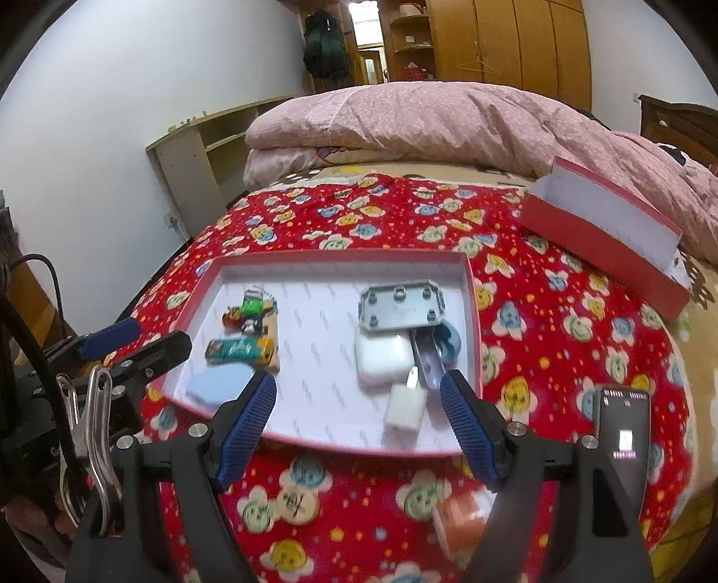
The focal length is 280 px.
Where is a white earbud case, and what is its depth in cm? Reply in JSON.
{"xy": [384, 356], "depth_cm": 20.1}
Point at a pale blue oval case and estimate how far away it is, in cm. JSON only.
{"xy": [217, 385], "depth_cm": 21.2}
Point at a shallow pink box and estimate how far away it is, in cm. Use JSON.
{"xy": [340, 258], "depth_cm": 27.2}
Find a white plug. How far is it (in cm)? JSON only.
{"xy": [406, 406], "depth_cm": 17.2}
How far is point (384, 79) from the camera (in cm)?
232.8
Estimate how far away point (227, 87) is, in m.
1.35
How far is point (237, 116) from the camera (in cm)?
127.1
